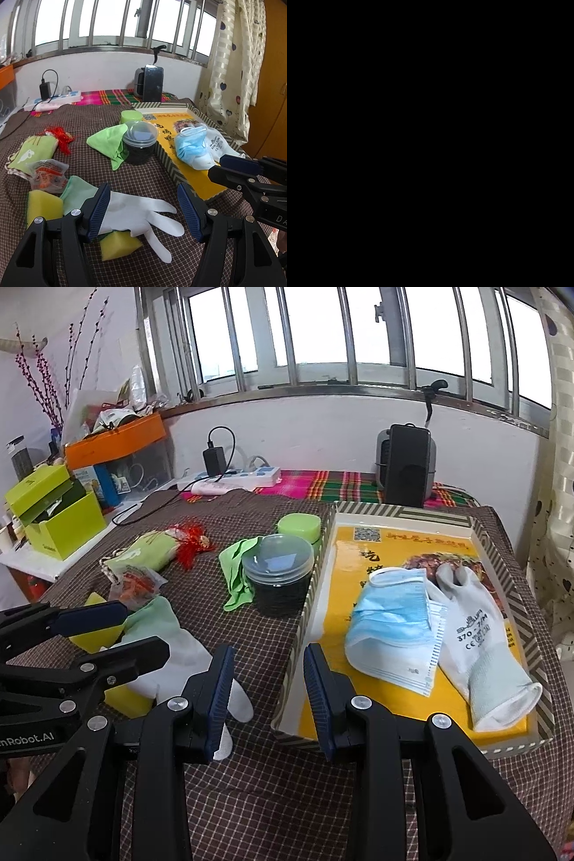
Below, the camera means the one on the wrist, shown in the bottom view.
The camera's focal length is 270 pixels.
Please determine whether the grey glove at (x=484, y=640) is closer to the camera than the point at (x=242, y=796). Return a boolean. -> False
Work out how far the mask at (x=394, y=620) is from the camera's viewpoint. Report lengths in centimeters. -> ~22.1 cm.
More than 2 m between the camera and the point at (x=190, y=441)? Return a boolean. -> False
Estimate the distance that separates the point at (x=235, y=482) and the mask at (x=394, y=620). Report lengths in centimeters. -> ~48.1 cm.
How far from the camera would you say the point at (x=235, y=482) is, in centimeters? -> ~57.9 cm.
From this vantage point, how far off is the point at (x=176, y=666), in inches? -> ~8.8 in.
